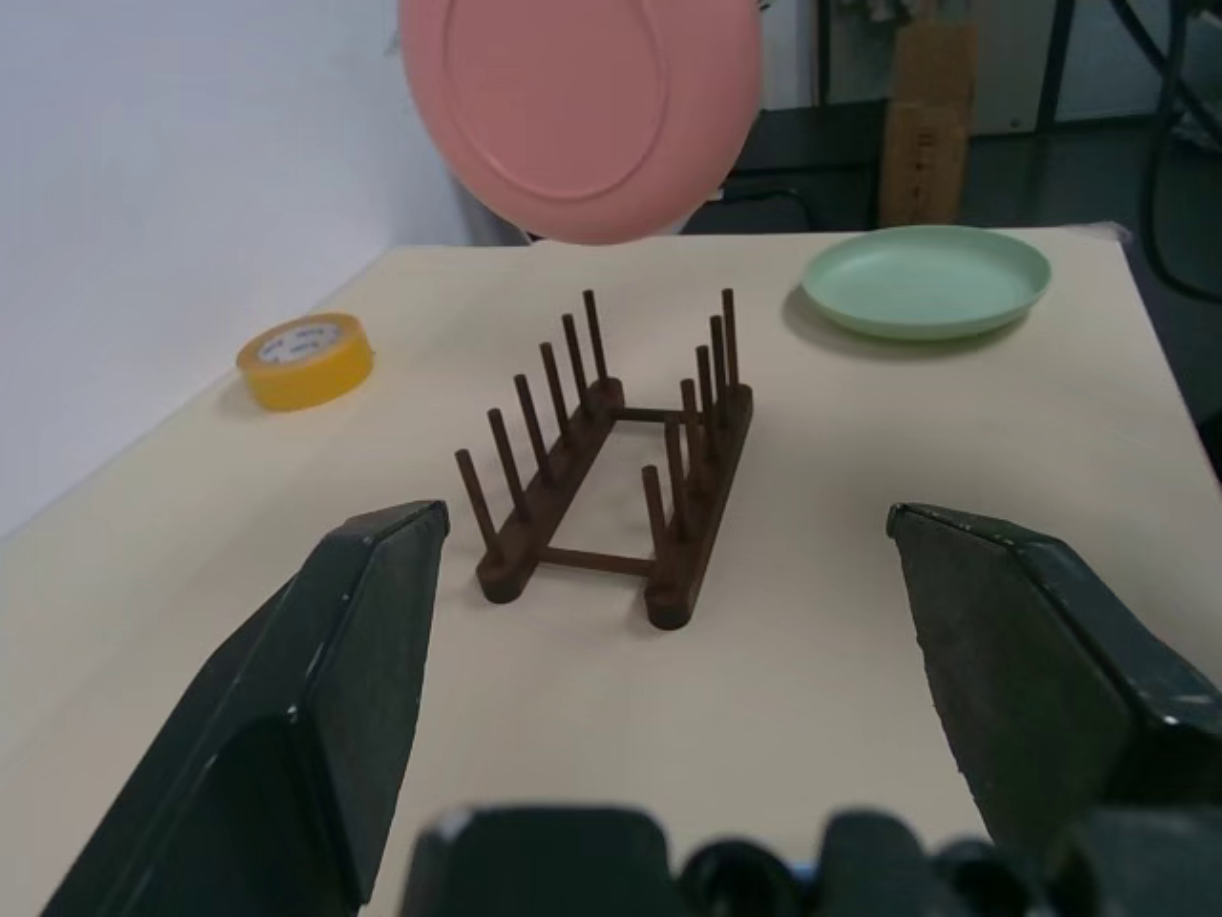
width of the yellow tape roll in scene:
4 in
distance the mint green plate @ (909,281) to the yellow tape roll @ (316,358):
19 in
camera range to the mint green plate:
24 in
